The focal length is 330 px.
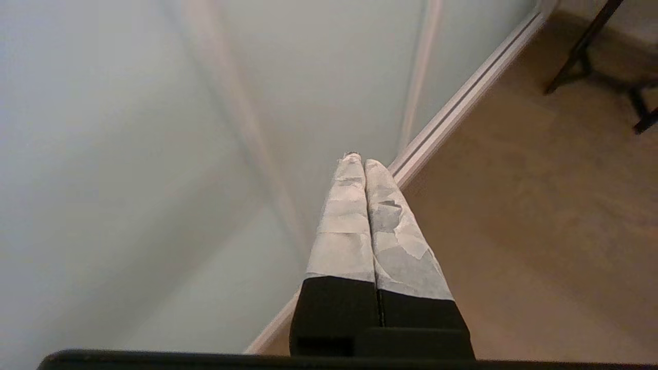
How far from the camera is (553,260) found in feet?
2.846

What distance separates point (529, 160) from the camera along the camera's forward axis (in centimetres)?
102.9

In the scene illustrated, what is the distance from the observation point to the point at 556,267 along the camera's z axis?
85.7 centimetres

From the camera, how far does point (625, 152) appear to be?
1021 millimetres

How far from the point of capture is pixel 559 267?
0.857 meters

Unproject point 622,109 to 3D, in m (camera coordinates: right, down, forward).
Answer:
(0.987, -0.260, 1.125)

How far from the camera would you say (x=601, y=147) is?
103.7cm

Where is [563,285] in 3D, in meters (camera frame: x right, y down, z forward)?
(0.583, 0.254, 0.834)

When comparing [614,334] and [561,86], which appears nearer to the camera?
[614,334]

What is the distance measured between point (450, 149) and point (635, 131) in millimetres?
619

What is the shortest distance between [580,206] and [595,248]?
126 millimetres

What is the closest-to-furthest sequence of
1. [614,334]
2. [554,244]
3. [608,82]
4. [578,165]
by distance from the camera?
[614,334]
[554,244]
[578,165]
[608,82]

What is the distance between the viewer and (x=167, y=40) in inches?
10.65

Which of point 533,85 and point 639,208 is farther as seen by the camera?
point 533,85

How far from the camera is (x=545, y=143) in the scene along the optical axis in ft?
3.477

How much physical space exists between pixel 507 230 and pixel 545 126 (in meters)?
0.424

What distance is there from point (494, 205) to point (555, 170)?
0.237 metres

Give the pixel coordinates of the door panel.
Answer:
(129, 129)
